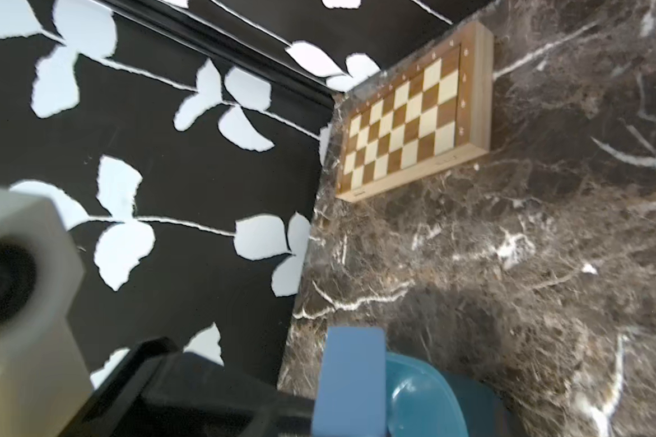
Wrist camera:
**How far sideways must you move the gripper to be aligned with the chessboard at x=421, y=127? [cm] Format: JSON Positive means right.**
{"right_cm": 3.8}

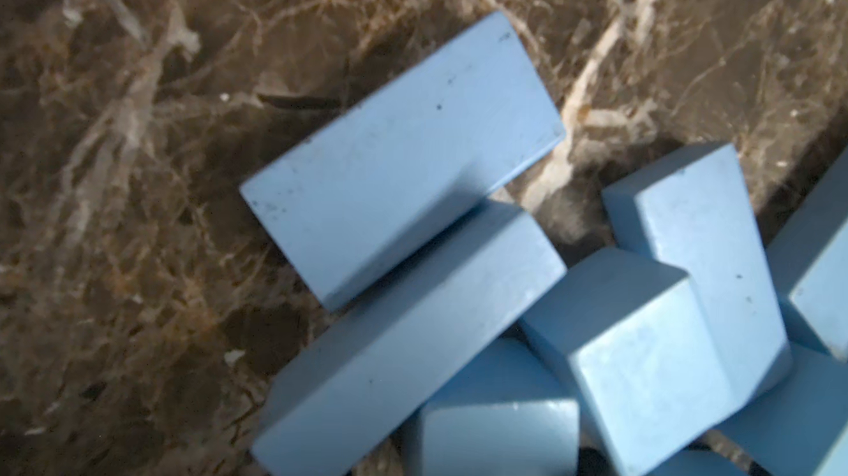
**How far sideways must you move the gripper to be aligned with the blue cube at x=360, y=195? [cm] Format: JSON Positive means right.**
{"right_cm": -1.8}

